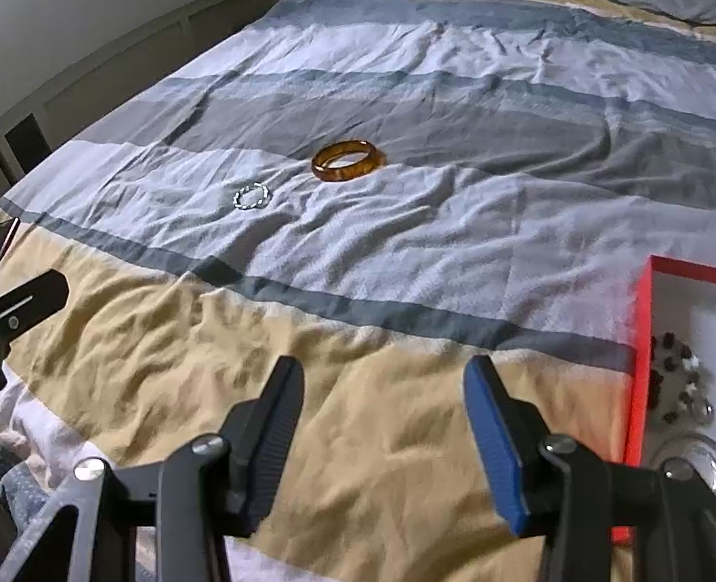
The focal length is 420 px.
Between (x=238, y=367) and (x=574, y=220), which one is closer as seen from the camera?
(x=238, y=367)

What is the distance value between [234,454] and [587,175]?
1.362ft

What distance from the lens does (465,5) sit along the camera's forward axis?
89.0cm

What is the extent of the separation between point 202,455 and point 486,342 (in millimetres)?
228

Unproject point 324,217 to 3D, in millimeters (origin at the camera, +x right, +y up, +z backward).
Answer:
(-32, 68, -387)

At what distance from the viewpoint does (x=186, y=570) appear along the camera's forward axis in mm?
51

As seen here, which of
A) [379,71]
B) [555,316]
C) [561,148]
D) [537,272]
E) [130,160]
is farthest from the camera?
[379,71]

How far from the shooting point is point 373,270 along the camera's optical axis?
0.34m

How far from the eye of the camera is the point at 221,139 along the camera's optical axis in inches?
20.85

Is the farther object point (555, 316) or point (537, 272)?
point (537, 272)

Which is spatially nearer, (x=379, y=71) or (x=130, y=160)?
(x=130, y=160)

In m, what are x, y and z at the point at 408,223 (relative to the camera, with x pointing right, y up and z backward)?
(0.044, 0.059, -0.361)

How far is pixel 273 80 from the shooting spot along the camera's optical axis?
2.141 ft

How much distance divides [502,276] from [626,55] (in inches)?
26.68

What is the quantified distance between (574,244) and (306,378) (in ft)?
0.79

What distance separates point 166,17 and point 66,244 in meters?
1.39

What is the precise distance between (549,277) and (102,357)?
38.3cm

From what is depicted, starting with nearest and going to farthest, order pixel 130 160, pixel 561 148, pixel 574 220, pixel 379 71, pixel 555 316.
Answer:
pixel 555 316 < pixel 574 220 < pixel 561 148 < pixel 130 160 < pixel 379 71

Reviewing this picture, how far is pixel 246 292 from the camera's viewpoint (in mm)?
345

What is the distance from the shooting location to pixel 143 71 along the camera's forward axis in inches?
50.81

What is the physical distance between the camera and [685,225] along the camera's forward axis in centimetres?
30.3

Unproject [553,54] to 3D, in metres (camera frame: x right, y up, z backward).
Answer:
(0.357, 0.430, -0.613)

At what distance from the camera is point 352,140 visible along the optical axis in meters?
0.47
